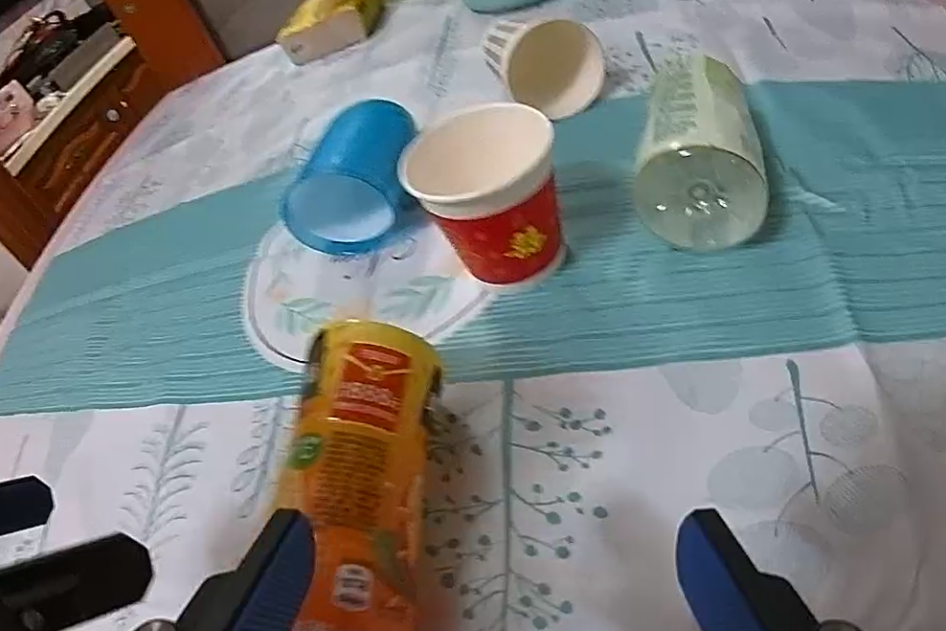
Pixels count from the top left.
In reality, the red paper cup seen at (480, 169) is 2.3 inches wide.
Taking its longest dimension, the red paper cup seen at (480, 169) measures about 3.4 inches.
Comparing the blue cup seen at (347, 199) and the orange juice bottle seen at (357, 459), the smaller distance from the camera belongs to the orange juice bottle.
